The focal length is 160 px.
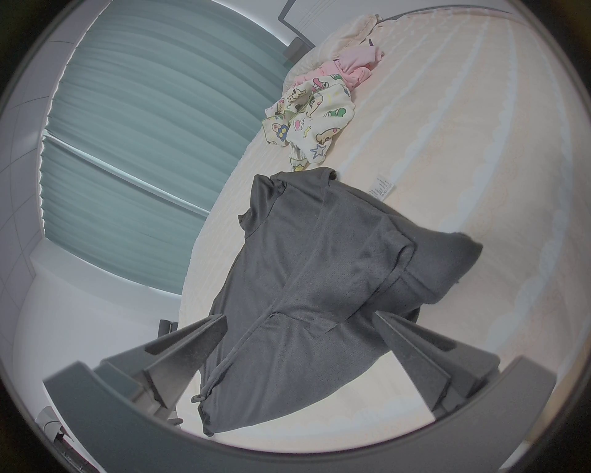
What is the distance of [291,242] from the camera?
8.98 inches

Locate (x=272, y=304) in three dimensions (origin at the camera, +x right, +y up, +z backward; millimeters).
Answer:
(-29, -89, -197)

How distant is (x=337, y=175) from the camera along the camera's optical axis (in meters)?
0.211

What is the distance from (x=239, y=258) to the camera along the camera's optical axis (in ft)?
1.135

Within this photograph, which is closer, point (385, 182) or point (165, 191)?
point (385, 182)

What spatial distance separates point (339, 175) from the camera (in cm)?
20.8

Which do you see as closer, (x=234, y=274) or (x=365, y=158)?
(x=365, y=158)

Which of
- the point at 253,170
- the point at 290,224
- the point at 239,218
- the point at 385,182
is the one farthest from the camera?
the point at 253,170

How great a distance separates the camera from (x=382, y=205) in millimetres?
137

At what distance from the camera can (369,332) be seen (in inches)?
4.14

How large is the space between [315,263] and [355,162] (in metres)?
0.142

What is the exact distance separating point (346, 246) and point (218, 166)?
65.80 inches

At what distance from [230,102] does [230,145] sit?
1.370ft

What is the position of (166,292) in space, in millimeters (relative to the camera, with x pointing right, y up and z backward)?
(-1951, -854, -1938)

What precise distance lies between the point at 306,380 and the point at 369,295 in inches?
4.19

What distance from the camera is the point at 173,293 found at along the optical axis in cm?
203.4

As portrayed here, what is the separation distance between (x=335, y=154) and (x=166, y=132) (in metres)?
1.686

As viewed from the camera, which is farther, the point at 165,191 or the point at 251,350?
the point at 165,191

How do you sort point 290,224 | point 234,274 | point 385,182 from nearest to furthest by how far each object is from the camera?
point 385,182 → point 290,224 → point 234,274

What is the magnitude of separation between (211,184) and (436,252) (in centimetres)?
178.9

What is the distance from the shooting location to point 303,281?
0.163m

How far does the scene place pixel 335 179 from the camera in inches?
8.17

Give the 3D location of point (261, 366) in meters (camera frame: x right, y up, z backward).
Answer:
(-0.044, -0.171, -0.172)
